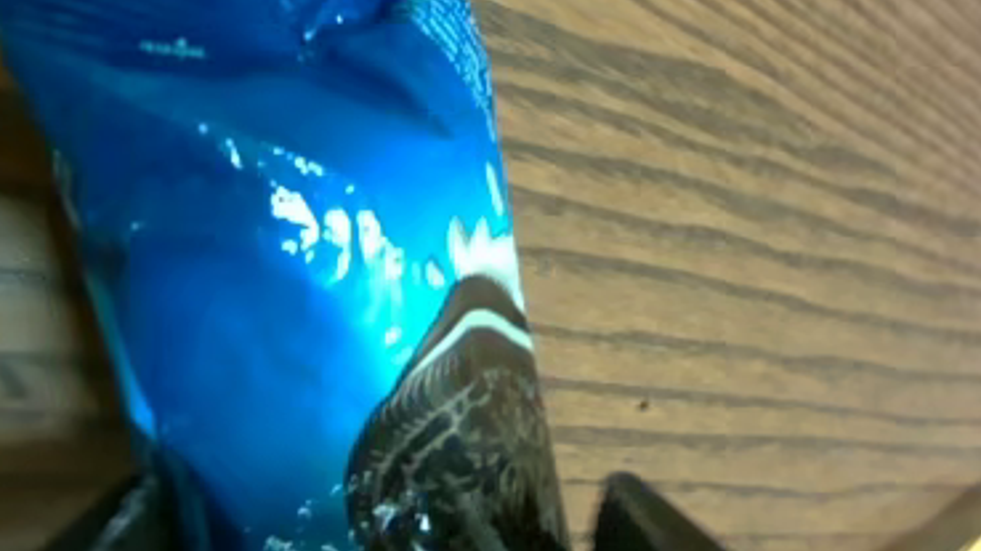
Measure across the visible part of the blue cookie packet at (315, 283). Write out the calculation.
Physical span ≈ 4.2 cm
Endpoints: (100, 320), (514, 250)
Apparent span = √((514 − 100)² + (320 − 250)²) = 420 px
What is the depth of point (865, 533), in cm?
21.0
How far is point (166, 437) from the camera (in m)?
0.081
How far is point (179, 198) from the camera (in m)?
0.075
